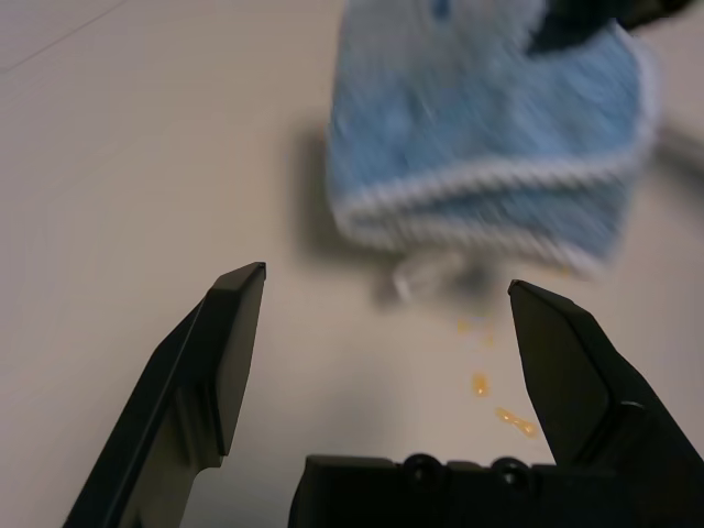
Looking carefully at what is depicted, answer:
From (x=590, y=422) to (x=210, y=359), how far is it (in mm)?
74

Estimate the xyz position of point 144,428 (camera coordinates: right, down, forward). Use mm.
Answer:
(-32, 25, 67)

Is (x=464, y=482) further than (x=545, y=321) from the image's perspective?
No

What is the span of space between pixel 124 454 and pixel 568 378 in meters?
0.09

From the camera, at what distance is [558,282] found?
0.30 m

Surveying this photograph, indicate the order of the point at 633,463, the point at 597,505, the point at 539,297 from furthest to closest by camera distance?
the point at 539,297 → the point at 633,463 → the point at 597,505

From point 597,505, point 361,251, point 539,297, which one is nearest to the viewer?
point 597,505

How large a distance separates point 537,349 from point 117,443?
0.304ft

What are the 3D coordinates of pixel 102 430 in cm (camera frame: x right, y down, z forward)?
(-11.9, 7.8, 20.5)

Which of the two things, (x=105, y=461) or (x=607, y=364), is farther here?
(x=607, y=364)

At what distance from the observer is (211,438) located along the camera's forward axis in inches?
3.37

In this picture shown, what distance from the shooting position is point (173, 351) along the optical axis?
8.2 cm

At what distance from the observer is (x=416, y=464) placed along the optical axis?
6.0 centimetres

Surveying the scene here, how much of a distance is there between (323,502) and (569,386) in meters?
0.06

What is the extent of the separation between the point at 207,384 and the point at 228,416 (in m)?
0.01

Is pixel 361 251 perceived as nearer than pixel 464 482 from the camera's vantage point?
No

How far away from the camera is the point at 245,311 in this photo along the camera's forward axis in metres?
0.10

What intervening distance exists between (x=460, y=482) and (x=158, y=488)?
0.05 meters

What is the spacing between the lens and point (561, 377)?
0.315ft

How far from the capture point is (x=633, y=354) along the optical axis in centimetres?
27.4

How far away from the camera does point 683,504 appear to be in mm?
70

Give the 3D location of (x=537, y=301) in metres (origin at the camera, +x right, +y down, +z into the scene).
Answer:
(0.047, 0.009, 0.110)

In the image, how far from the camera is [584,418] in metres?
0.09
